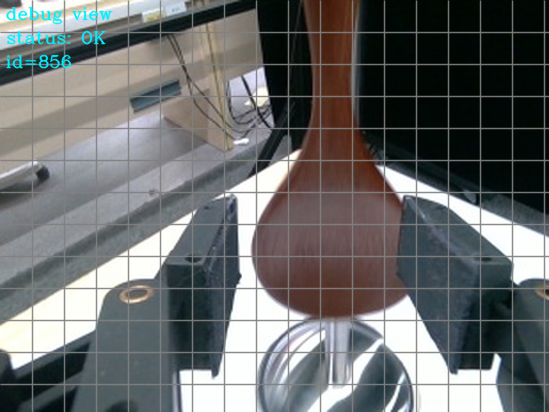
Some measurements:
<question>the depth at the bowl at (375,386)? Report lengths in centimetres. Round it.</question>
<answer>35</answer>
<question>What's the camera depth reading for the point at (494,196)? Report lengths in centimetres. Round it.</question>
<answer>142</answer>
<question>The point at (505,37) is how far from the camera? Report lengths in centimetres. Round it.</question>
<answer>110</answer>
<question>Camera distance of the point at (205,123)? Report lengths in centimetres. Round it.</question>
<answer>188</answer>
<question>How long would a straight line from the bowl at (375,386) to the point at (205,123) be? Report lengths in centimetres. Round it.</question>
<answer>169</answer>
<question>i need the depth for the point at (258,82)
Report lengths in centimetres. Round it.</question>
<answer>216</answer>
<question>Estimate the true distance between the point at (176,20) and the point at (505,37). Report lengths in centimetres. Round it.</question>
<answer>96</answer>
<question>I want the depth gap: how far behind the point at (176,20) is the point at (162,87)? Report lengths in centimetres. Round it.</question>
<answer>43</answer>
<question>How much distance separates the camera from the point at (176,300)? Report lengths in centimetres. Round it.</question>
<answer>7</answer>
